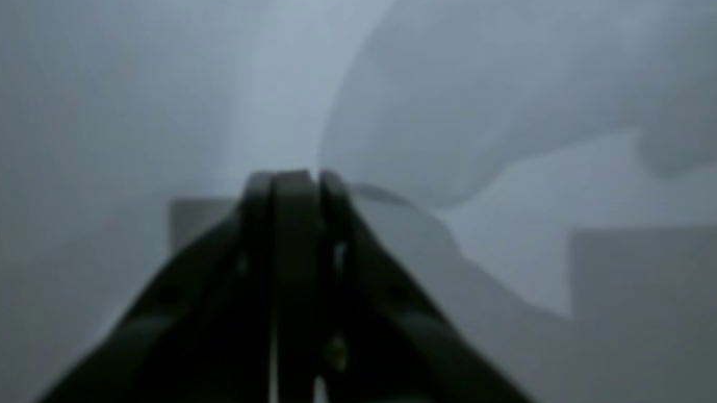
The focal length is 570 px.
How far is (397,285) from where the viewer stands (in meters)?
0.085

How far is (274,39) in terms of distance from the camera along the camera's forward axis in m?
0.117

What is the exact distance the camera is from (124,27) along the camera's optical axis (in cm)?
12.2

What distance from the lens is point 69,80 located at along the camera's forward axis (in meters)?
0.127

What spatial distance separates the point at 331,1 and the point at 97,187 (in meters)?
0.071

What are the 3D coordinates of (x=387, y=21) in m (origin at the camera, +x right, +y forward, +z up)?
(0.005, 0.115, 0.036)

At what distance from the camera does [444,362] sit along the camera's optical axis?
0.070 metres

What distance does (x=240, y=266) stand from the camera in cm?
9.0

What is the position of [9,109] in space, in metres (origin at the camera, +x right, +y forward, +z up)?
(-0.086, 0.131, 0.023)

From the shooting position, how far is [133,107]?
12.5 centimetres

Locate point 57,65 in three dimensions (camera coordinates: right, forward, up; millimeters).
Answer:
(-71, 126, 32)

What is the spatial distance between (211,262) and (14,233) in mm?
86

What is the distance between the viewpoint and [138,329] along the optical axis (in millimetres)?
71

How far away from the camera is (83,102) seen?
12.7cm

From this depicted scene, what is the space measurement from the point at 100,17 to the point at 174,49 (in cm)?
1.9
